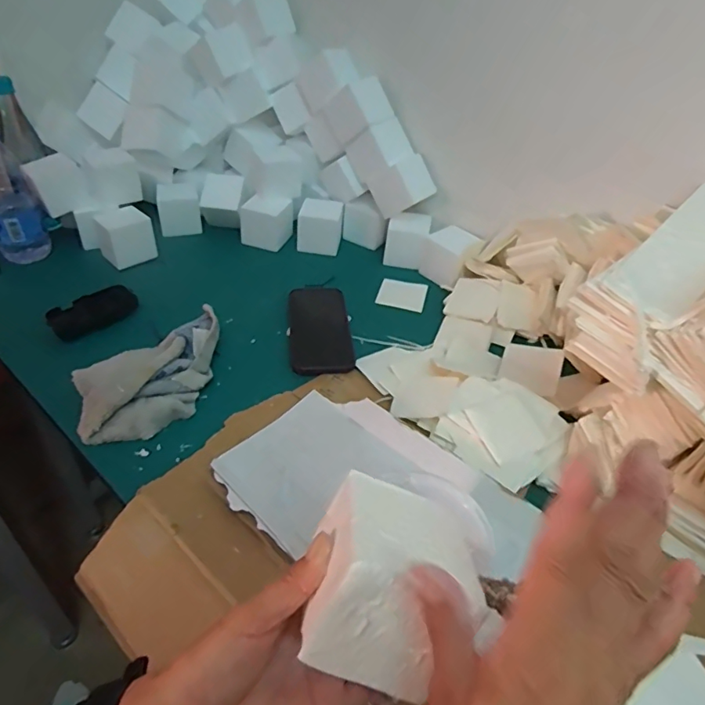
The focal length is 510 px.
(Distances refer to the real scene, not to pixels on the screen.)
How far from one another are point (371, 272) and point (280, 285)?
0.152 metres

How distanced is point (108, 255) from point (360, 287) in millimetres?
411

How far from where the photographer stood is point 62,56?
83.9cm

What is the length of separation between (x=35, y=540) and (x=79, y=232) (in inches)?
30.24

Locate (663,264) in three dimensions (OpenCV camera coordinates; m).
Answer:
(0.276, -0.080, 0.475)

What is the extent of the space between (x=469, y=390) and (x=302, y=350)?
0.214m

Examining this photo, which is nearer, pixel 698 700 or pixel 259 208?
pixel 698 700

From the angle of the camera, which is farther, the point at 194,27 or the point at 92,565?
the point at 194,27

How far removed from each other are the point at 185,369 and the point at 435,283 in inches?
16.45

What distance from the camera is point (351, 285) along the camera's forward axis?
2.617 feet

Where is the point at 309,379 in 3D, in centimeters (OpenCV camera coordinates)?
(-5.5, 3.2, 63.0)

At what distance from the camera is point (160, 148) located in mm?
843

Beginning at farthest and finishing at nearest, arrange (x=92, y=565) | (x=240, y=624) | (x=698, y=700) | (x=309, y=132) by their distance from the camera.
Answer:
(x=309, y=132)
(x=92, y=565)
(x=698, y=700)
(x=240, y=624)

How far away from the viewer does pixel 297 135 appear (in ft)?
2.901

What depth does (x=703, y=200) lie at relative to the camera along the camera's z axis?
0.543m

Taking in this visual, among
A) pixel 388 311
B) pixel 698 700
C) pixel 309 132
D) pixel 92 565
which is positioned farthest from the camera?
pixel 309 132

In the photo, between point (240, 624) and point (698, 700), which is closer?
point (240, 624)

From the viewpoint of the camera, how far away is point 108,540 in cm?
45.1

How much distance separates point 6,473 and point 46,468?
0.262 ft

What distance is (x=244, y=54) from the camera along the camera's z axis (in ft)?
2.612

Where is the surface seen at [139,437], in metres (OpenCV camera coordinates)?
(-0.226, 0.089, 0.531)

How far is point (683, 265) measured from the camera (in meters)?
0.473

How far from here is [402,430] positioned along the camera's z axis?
550 millimetres
